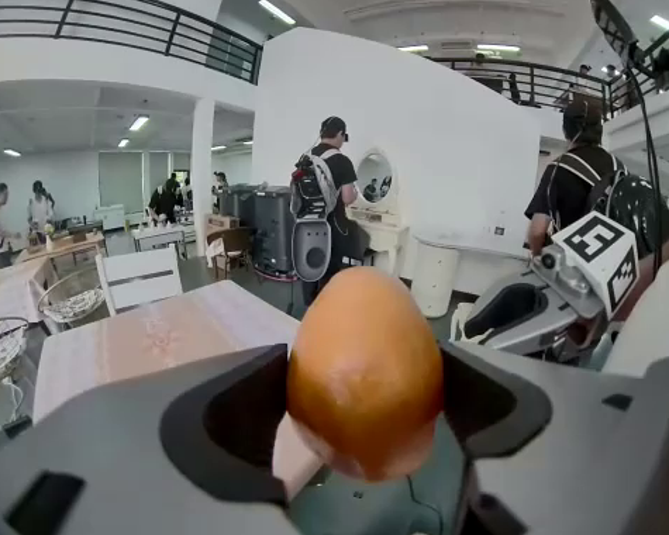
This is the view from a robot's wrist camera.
[INFO] point <440, 406> depth (from camera): 0.09 m.
[INFO] depth at the food near <365, 376>: 0.08 m.
[INFO] point <410, 158> distance from lens: 2.06 m.
[INFO] camera-nearest of point <524, 189> and point <330, 389>: Point <330, 389>.
[INFO] distance from camera to point <431, 242>: 1.64 m.
[INFO] farther from viewpoint point <424, 156> vs point <285, 138>: Point <285, 138>.
[INFO] distance from the food near <365, 376> to point <431, 242>: 1.77 m.
